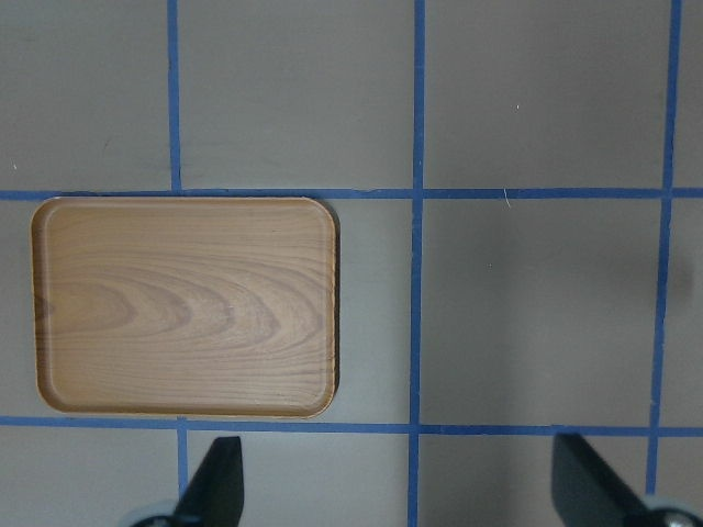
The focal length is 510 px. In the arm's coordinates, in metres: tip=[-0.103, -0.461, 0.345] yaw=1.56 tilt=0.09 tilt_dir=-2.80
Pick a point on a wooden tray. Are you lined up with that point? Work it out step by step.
Wooden tray: at (179, 304)
Going straight down, the gripper lands at: (381, 311)
Gap right in the picture ≈ -0.206 m
Gap up in the picture ≈ 0.011 m
Picture right, in the arm's axes = (cos(yaw), sin(yaw)) = (cos(1.56), sin(1.56)) = (0.011, 1.000)
Picture up, in the arm's axes = (-sin(yaw), cos(yaw)) = (-1.000, 0.011)
Move = gap right · picture right + gap up · picture up = -0.206 · (0.011, 1.000) + 0.011 · (-1.000, 0.011) = (-0.013, -0.206) m
New position = tip + move = (-0.103, -0.461) + (-0.013, -0.206) = (-0.116, -0.667) m
Distance to move = √((-0.013)² + (-0.206)²) = 0.206 m
Lined up (within 0.02 m)? 0.206 ≥ 0.02, so no
